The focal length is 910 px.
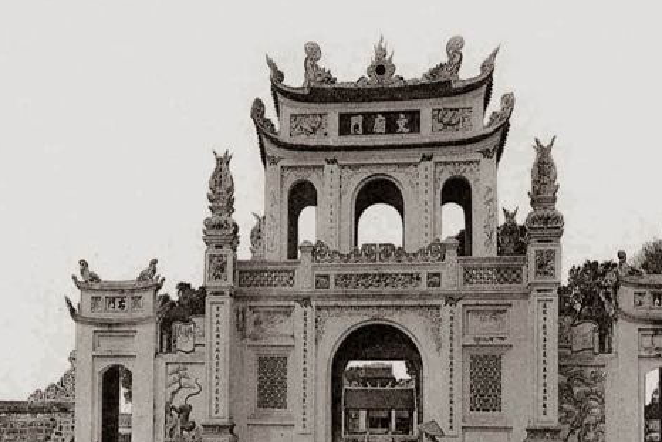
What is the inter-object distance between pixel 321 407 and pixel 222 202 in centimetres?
453

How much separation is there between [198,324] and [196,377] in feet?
3.47

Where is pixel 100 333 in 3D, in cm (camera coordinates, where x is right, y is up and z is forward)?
(-472, -230, 1884)

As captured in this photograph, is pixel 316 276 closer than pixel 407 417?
Yes

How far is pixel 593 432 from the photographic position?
1713 centimetres

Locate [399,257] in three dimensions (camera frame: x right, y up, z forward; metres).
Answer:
(1.37, -0.73, 18.02)

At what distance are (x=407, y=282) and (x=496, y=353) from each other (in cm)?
223

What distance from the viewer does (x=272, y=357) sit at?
18.3m

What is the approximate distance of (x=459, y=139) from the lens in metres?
18.9

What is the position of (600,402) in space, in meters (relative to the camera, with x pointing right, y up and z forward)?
(5.17, -3.49, 17.20)

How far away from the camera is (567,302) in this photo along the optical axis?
109 ft

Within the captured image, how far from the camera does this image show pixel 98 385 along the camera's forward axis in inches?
738

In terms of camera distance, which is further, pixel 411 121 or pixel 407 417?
pixel 407 417

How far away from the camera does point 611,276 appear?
715 inches

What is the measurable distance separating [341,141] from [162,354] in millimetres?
5748

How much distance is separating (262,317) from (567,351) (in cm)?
608

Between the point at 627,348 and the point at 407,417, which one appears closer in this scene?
the point at 627,348

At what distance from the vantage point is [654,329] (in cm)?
1719

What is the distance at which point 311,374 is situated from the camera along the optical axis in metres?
18.0

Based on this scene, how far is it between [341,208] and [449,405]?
15.5ft

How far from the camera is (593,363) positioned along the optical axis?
17.3 metres
